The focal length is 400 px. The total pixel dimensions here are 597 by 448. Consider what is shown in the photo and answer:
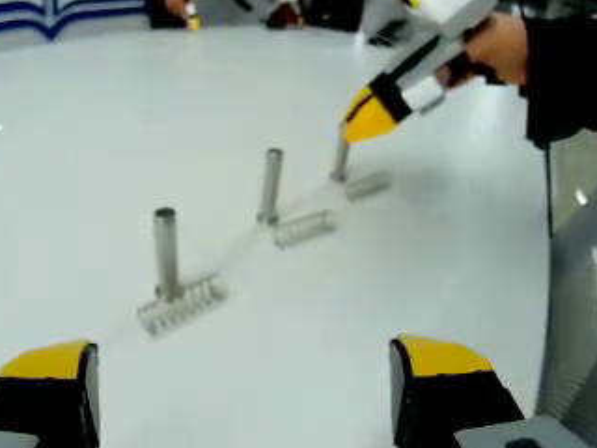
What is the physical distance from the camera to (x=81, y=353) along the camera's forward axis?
0.092 metres

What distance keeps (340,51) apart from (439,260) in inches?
37.47

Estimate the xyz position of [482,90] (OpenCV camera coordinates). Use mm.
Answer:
(492, -323, 916)

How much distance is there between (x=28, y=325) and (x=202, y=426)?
0.112 m

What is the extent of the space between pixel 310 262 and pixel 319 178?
0.126m

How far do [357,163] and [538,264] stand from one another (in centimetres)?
21.6

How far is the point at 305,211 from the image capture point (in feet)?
1.068

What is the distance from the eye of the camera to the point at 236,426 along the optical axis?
165 mm

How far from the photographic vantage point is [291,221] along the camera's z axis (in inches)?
12.30

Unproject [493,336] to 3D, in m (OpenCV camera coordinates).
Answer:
(0.128, 0.077, 0.230)

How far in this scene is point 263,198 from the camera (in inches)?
11.45

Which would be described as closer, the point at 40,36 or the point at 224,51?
the point at 224,51

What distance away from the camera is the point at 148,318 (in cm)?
19.6

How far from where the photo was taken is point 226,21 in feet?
4.655

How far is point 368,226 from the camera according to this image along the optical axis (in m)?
0.320

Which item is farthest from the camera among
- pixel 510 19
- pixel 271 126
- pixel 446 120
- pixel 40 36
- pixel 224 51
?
pixel 40 36

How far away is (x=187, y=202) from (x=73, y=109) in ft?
0.945

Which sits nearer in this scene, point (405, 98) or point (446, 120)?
point (405, 98)

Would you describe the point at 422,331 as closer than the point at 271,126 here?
Yes

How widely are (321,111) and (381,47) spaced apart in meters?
0.883

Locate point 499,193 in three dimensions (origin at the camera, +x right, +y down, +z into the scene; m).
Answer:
(0.227, -0.026, 0.406)

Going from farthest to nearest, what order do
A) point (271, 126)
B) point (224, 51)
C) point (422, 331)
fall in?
point (224, 51) → point (271, 126) → point (422, 331)

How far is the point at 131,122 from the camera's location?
43.5 centimetres
